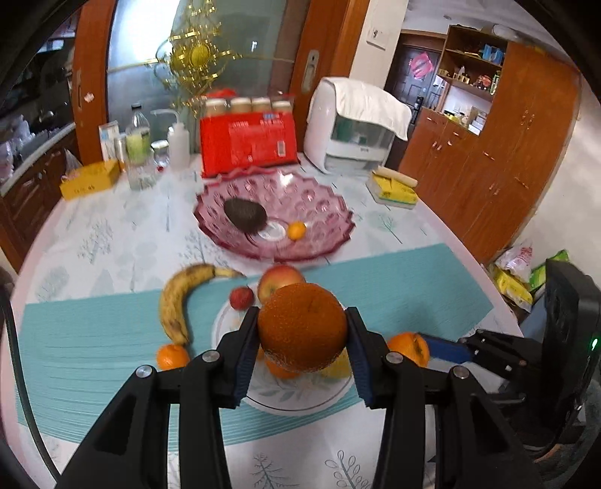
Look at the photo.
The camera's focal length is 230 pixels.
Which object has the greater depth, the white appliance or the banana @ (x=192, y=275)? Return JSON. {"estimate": "white appliance"}
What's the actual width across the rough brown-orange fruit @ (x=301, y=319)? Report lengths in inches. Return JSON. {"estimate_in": 1.6}
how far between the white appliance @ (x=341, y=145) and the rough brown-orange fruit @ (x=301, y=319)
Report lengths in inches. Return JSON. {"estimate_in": 23.6}
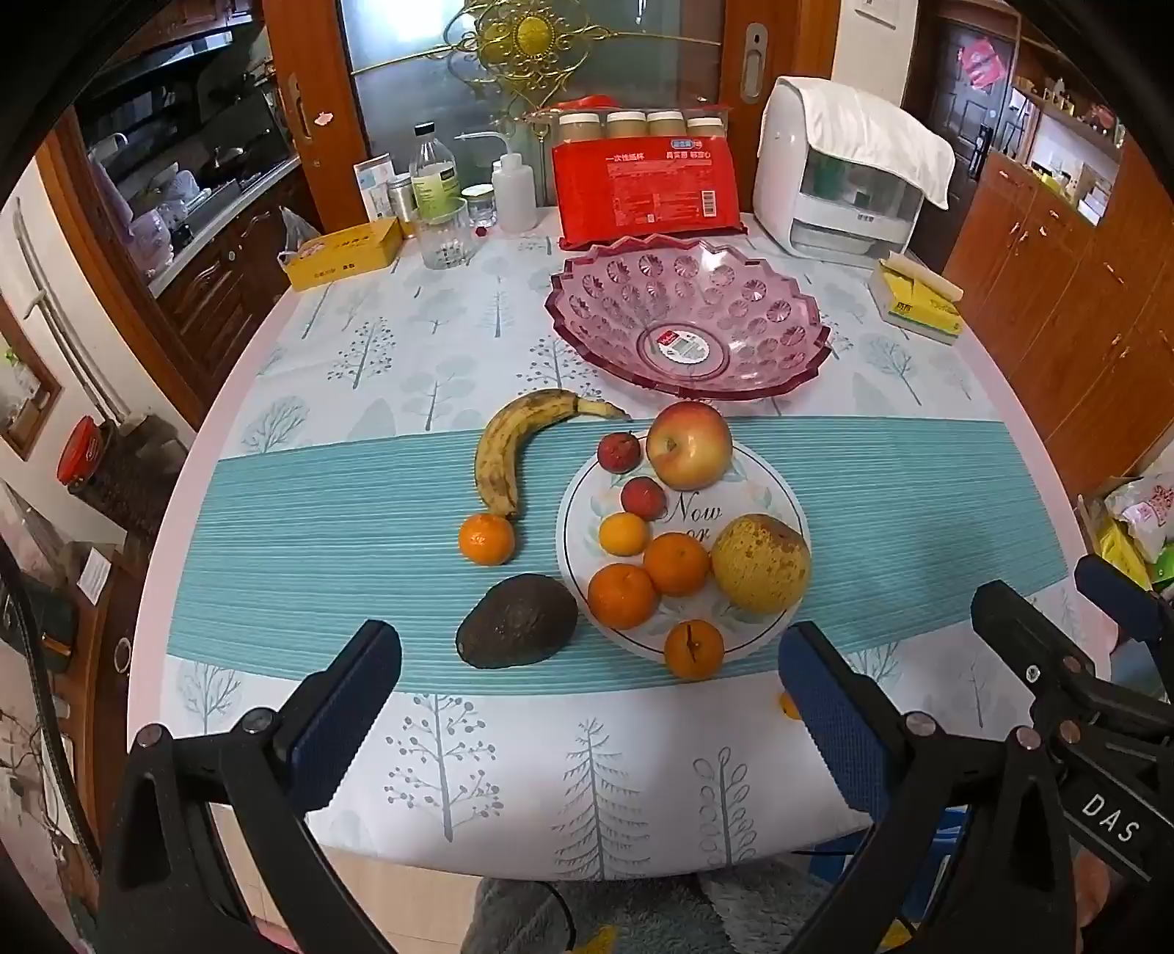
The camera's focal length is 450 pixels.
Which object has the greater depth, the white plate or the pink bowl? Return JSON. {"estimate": "pink bowl"}
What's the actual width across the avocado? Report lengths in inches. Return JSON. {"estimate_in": 3.0}
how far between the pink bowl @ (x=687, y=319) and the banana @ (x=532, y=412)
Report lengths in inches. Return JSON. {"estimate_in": 9.0}
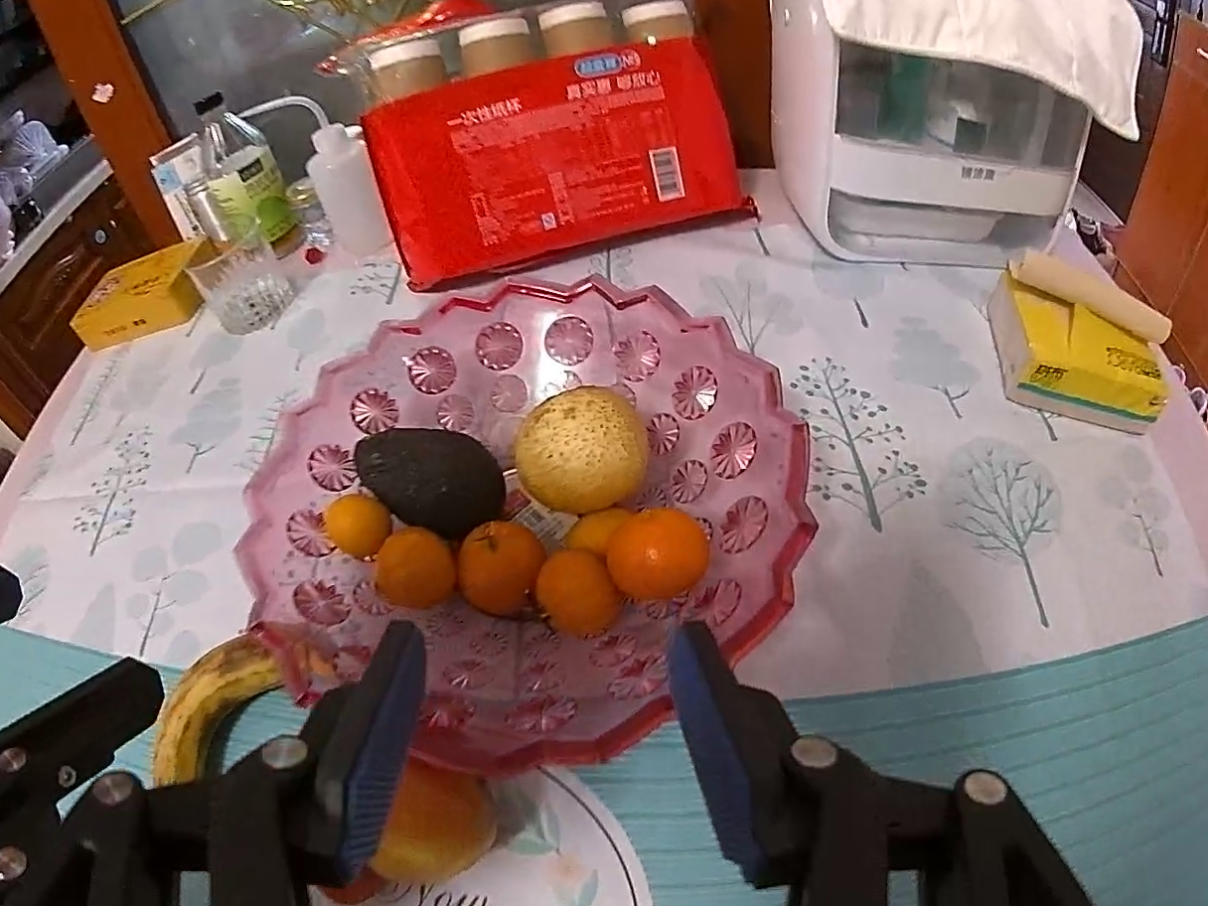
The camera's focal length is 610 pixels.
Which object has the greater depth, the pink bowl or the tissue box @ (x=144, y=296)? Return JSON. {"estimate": "tissue box"}
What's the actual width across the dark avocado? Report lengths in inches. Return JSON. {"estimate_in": 2.0}
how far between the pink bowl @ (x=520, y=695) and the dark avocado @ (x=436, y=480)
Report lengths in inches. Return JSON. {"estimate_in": 4.4}
